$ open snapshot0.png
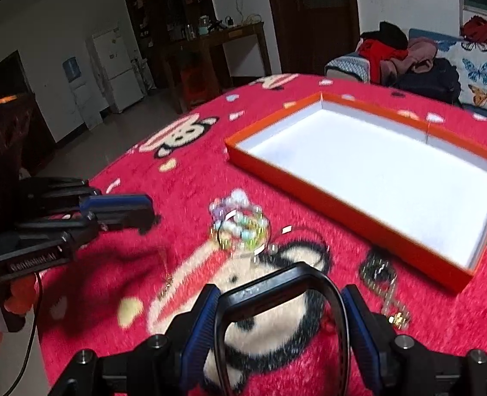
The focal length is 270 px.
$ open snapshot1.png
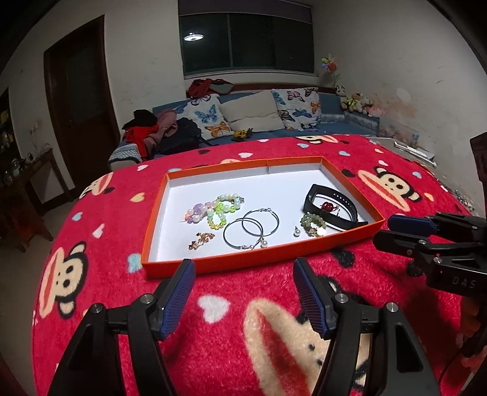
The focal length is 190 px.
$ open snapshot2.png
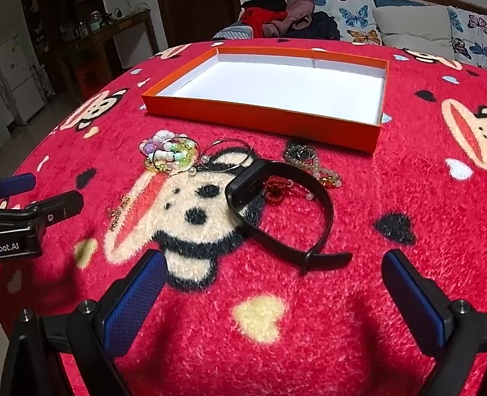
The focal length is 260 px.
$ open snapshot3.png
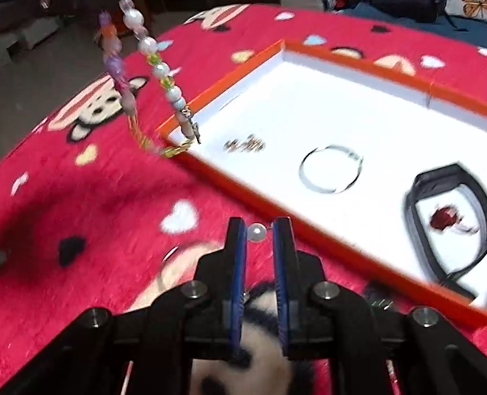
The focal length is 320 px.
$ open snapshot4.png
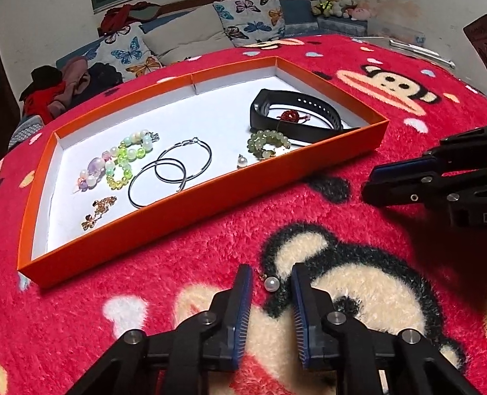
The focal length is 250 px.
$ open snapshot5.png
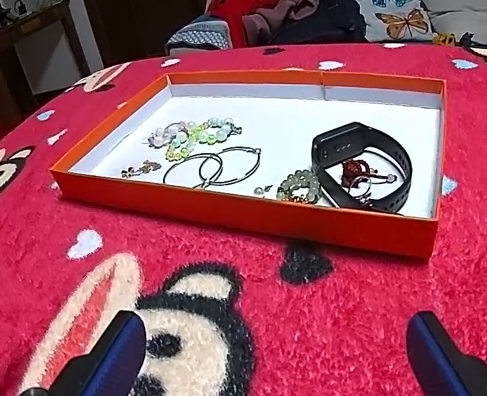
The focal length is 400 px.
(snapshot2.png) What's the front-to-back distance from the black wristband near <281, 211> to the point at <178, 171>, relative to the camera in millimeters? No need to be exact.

about 49 millimetres

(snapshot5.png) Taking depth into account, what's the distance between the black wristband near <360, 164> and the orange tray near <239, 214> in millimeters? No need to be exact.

about 91 millimetres

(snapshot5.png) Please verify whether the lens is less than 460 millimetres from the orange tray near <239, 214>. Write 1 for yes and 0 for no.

1

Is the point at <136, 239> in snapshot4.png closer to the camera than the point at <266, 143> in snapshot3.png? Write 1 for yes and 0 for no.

1

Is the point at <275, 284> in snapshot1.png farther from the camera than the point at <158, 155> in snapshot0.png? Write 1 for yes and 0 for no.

0

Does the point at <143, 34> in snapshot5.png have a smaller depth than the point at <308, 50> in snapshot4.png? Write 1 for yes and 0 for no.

0

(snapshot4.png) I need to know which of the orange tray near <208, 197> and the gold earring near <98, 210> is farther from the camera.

the gold earring

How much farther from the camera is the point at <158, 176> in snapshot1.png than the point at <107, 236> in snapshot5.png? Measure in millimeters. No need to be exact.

93 millimetres

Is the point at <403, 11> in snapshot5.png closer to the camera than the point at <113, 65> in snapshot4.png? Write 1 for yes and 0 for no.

0

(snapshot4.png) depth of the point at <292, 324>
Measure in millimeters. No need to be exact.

about 107 millimetres

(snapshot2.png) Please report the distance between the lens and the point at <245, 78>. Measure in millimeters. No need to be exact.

about 351 millimetres

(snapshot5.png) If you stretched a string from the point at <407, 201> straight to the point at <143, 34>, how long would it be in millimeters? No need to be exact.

about 2589 millimetres

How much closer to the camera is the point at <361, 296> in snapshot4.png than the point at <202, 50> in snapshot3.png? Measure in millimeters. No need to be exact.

325 millimetres

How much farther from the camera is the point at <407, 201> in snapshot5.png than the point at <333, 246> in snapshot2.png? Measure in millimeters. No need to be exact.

83 millimetres

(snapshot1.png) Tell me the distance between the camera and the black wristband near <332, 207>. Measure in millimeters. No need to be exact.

about 247 millimetres

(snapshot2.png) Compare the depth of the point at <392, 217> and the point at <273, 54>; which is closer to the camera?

the point at <392, 217>

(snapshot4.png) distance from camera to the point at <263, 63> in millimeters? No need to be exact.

about 285 millimetres

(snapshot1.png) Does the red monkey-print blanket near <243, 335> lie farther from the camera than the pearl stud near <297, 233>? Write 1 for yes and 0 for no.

0

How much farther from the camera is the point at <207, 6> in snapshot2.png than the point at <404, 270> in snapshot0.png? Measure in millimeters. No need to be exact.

1772 millimetres

